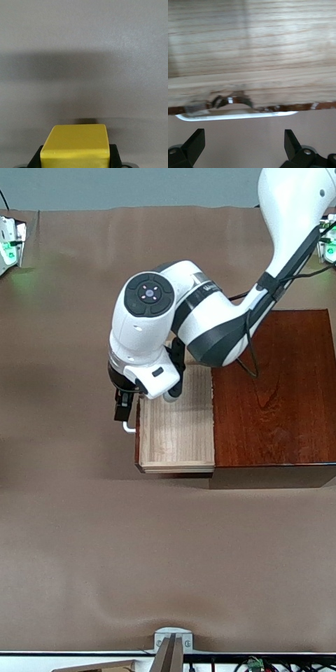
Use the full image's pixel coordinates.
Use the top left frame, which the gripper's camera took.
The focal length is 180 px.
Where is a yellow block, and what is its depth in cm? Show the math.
Location: (75, 159)
Edge pixels: (40, 161), (109, 161)
Size in pixels = 109 - 40 = 69 px
True size ≈ 4.9 cm
Depth = focal length · true size / size in pixels = 180 · 4.9 / 69 = 12.8 cm
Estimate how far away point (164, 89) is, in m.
0.18
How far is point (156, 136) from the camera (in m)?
0.19
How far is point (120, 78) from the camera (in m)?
0.18
